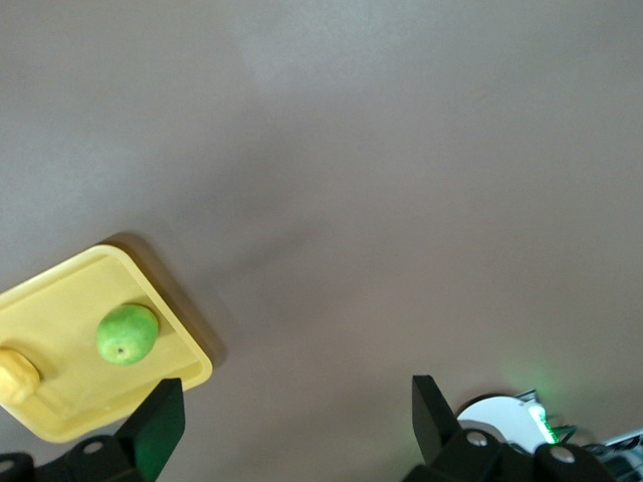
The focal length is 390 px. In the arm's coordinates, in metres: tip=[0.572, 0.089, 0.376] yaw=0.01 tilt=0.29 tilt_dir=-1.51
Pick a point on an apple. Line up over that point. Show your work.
Apple: at (128, 331)
Spot straight below the gripper: (307, 173)
Error right in the picture ≈ -0.248 m
Error up in the picture ≈ -0.196 m
Picture right, in the arm's axes = (cos(yaw), sin(yaw)) = (cos(0.01), sin(0.01)) = (1.000, 0.010)
Picture up, in the arm's axes = (-sin(yaw), cos(yaw)) = (-0.010, 1.000)
Move = error right * picture right + error up * picture up = -0.248 * (1.000, 0.010) + (-0.196) * (-0.010, 1.000) = (-0.246, -0.198) m
New position = tip + move = (0.572, 0.089) + (-0.246, -0.198) = (0.326, -0.109) m
Length of the move = sqrt((-0.246)^2 + (-0.198)^2) = 0.316 m
Lined up before the move (within 0.02 m)? 0.316 >= 0.02, so no
